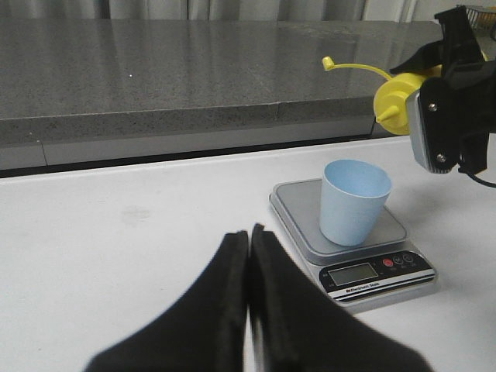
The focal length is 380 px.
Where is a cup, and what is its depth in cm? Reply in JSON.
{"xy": [355, 185], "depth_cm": 46.5}
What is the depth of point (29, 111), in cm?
55.5
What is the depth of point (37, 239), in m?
0.479
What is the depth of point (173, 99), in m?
0.630
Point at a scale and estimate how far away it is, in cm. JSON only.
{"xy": [362, 274], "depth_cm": 44.0}
